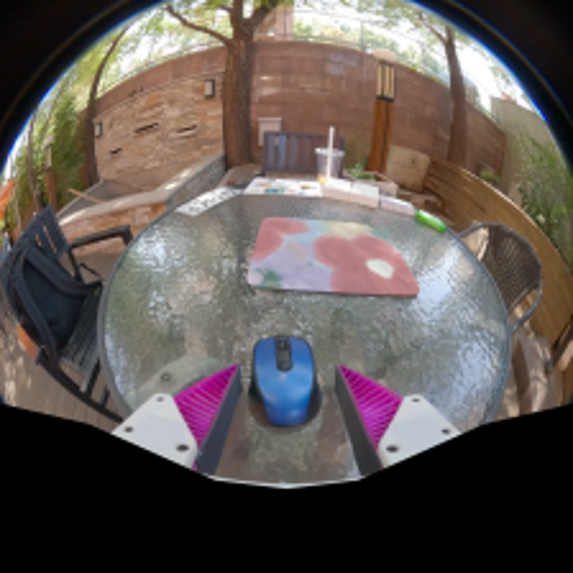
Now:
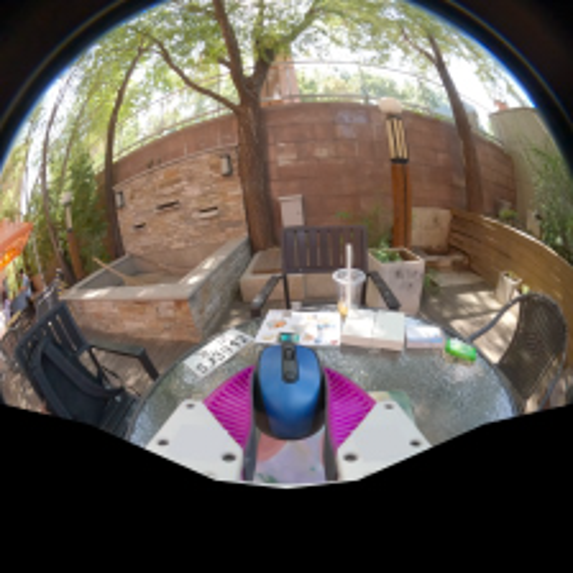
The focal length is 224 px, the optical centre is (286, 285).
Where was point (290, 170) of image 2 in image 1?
[273, 95]
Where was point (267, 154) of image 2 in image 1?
[251, 81]
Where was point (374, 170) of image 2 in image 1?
[358, 105]
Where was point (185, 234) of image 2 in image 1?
[160, 153]
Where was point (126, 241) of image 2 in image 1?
[101, 168]
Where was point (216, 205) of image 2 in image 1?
[194, 125]
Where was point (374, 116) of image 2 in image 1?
[367, 61]
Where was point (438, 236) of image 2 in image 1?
[414, 176]
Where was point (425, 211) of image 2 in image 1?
[404, 150]
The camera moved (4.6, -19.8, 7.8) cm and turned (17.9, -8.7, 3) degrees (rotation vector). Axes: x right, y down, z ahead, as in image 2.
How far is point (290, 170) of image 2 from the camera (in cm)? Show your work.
Same point in image 1: (273, 95)
Lens distortion: too large to triangulate
Depth ≈ 298.7 cm
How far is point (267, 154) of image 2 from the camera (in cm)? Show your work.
Same point in image 1: (251, 81)
Lens distortion: too large to triangulate
Depth ≈ 291.0 cm
